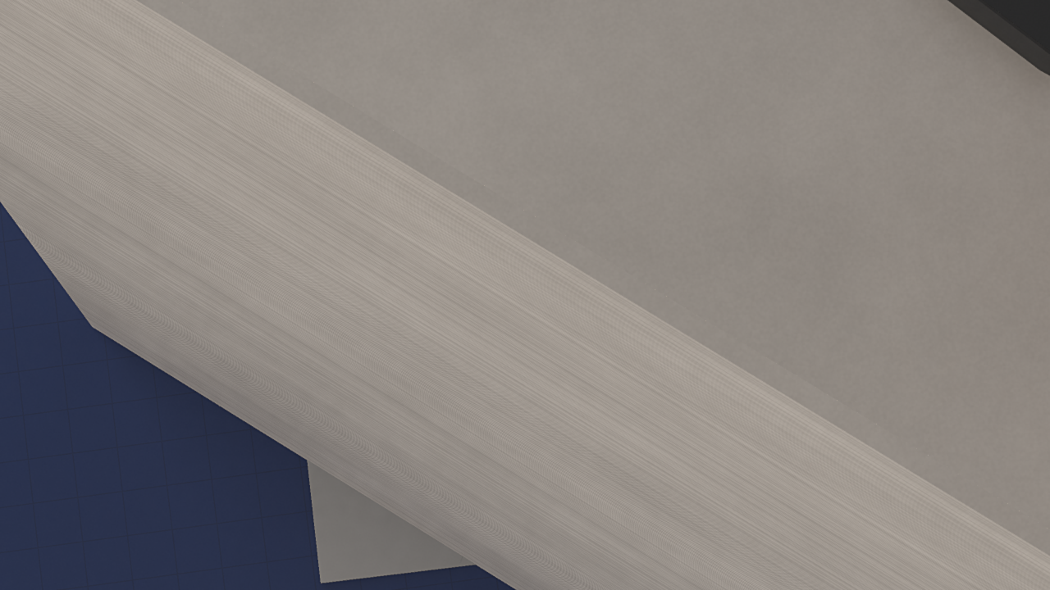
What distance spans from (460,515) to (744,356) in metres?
0.545

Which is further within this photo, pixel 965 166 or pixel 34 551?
pixel 34 551

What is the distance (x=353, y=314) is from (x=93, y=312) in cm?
42.1

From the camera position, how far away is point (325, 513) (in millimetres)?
1285

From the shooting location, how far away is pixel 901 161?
610mm

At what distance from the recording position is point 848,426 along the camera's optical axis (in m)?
0.601

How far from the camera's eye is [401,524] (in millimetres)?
1284

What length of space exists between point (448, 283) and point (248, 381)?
0.444 meters

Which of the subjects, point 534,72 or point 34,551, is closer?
point 534,72

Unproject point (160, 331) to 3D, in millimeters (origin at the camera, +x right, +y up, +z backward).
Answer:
(-123, -12, -1160)

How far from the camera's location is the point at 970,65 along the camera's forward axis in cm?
61.3

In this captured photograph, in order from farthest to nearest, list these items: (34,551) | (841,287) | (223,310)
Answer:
(34,551), (223,310), (841,287)

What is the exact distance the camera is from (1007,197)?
608 millimetres

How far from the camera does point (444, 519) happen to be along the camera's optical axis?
1188 millimetres

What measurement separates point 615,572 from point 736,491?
11.47 inches

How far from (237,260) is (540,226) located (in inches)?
10.74

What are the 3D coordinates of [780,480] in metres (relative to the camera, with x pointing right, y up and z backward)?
(0.051, -0.037, -0.691)

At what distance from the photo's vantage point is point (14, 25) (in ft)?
2.380

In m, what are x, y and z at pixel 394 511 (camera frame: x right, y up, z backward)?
(-0.048, -0.081, -1.275)

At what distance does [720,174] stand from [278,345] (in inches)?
15.68

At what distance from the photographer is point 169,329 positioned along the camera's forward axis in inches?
44.74

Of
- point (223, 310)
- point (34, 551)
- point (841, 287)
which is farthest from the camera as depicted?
point (34, 551)

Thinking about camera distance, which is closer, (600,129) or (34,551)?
(600,129)
